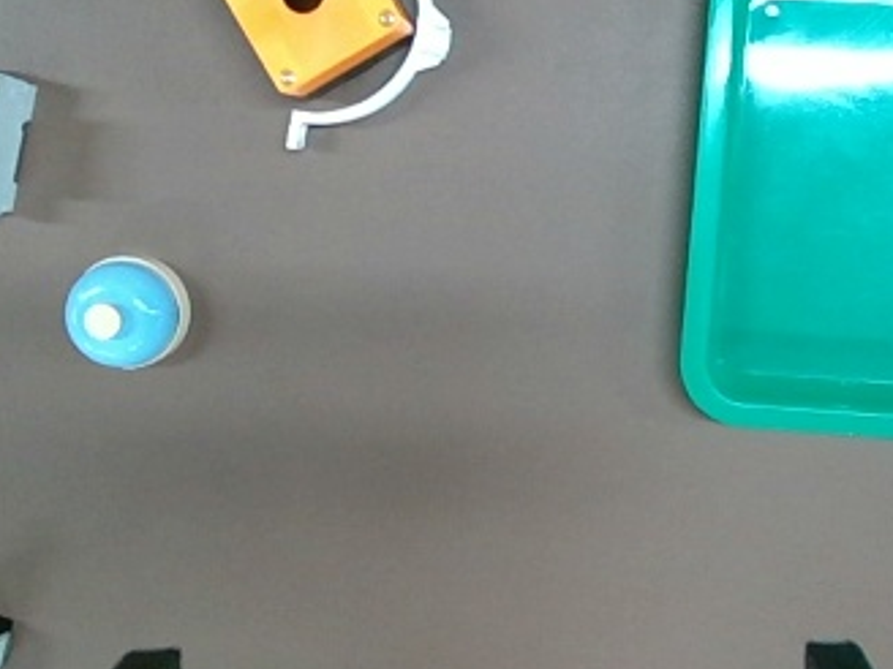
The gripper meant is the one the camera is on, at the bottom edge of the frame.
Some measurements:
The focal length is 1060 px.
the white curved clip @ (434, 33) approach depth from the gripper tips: 42 cm
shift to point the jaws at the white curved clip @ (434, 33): 6 cm left, 15 cm up
